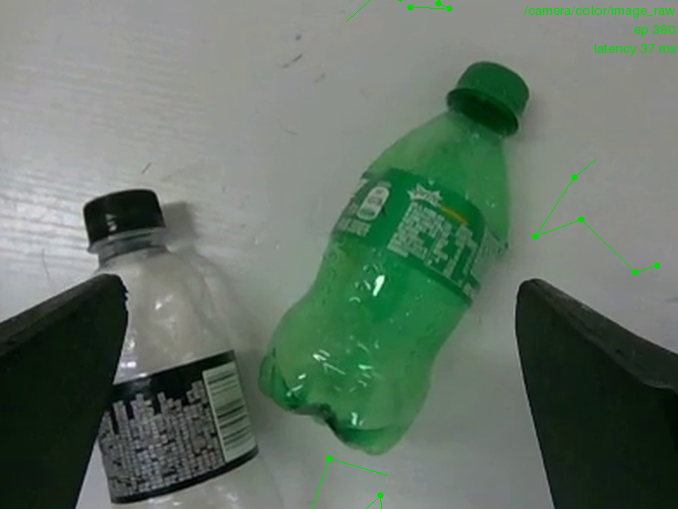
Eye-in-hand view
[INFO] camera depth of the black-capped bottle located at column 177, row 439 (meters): 0.239
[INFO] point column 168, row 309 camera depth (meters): 0.253
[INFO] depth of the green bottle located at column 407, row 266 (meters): 0.237
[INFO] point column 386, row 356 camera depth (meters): 0.243
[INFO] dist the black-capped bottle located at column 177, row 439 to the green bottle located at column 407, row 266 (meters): 0.099
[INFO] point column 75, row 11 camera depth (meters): 0.301
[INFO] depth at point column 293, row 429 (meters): 0.293
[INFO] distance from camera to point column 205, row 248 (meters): 0.297
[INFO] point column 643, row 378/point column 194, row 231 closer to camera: point column 643, row 378
